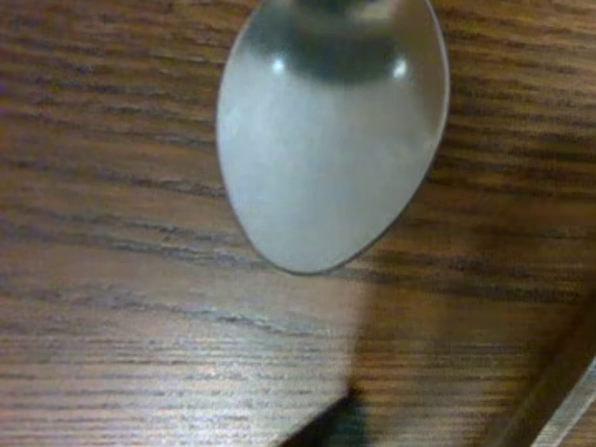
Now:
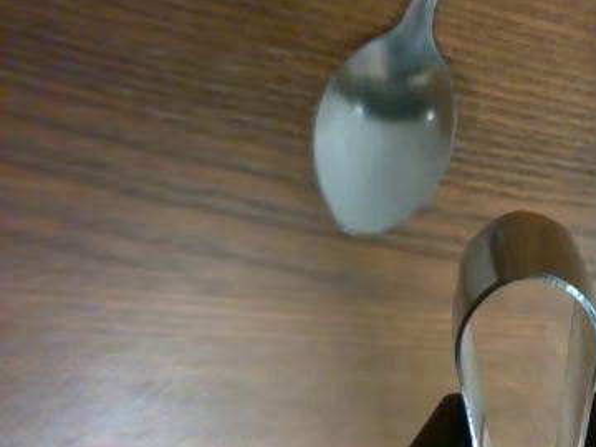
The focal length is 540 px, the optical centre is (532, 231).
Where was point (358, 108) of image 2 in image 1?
[278, 61]
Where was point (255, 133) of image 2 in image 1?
[153, 127]
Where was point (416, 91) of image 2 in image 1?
[373, 29]
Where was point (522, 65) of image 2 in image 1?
out of view
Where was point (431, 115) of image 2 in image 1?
[401, 68]
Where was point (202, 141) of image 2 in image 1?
[77, 145]
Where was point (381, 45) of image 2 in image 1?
out of view
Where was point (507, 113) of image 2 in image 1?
[530, 66]
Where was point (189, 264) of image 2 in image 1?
[92, 323]
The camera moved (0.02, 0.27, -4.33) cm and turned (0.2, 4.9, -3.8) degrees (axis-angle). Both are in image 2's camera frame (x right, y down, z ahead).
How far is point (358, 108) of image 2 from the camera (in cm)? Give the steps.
Same point in image 1: (278, 61)
Lens distortion: small
Corrected for the turn = (278, 61) rotated by (-0.2, -4.9, 3.8) degrees = (232, 37)
Parallax in x = 232 − 358 = -126 px
Pixels from centre = 232 − 532 = -300 px
Depth = (focal length × move right − pixels from centre × move ahead) ÷ parallax = (540 × 0.02 − (-300) × (-4.33)) ÷ (-126) = (10.8 − 1299) ÷ (-126) = -1288.2 ÷ (-126) = 10.2 cm
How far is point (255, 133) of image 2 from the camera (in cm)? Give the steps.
Same point in image 1: (153, 127)
Lens distortion: small
Corrected for the turn = (153, 127) rotated by (-0.2, -4.9, 3.8) degrees = (88, 94)
Parallax in x = 88 − 255 = -167 px
Pixels from centre = 88 − 532 = -444 px
Depth = (focal length × move right − pixels from centre × move ahead) ÷ parallax = (540 × 0.02 − (-444) × (-4.33)) ÷ (-167) = (10.8 − 1922.52) ÷ (-167) = -1911.72 ÷ (-167) = 11.4 cm
